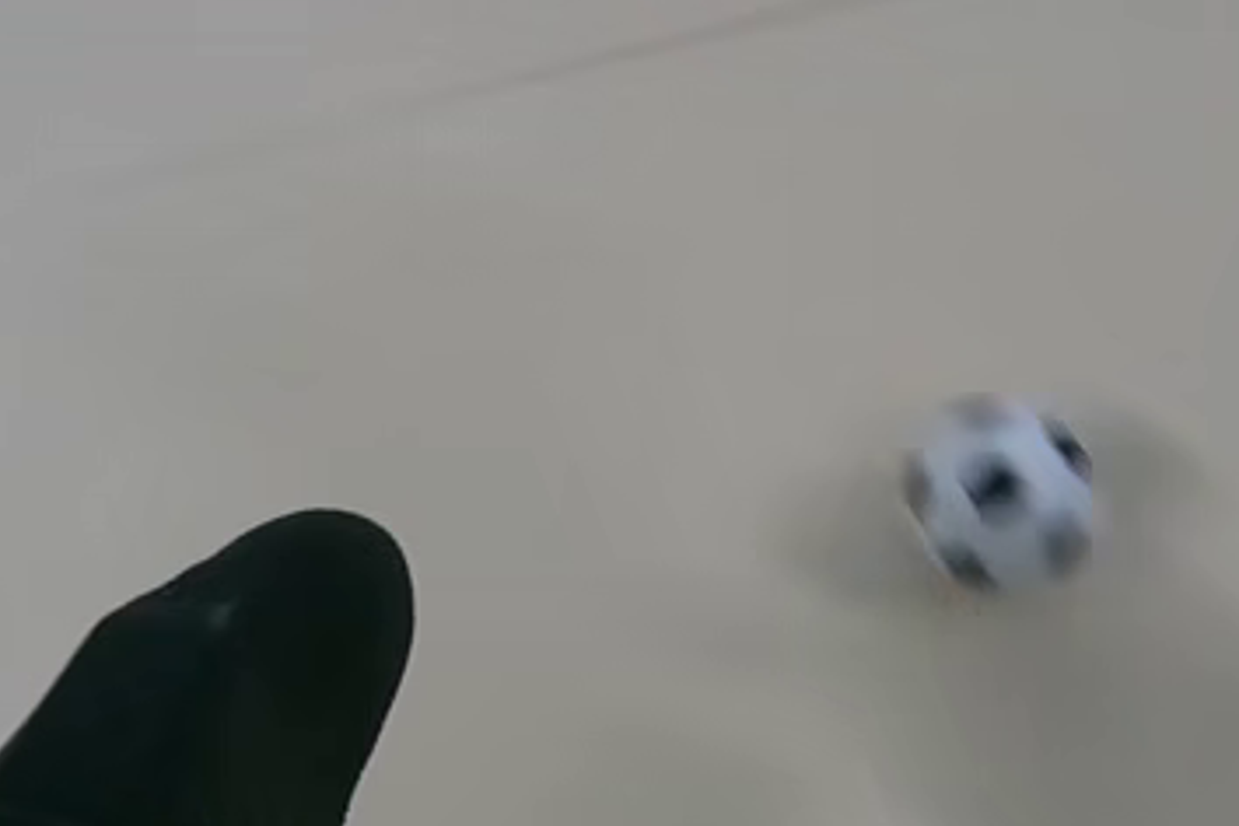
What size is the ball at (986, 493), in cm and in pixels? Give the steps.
Physical span ≈ 2.3 cm
Endpoints: (904, 493), (1093, 493)
Span in the image = 1093 − 904 = 189 px
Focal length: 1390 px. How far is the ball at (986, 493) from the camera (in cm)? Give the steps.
Distance from the camera = focal length × physical span ÷ span in the image = 1390 × 2.3 ÷ 189 = 16.9 cm
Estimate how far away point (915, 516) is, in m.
0.173
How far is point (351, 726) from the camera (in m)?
0.090
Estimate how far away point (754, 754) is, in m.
0.150
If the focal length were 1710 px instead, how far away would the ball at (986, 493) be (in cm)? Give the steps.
Distance from the camera = focal length × physical span ÷ span in the image = 1710 × 2.3 ÷ 189 = 20.8 cm
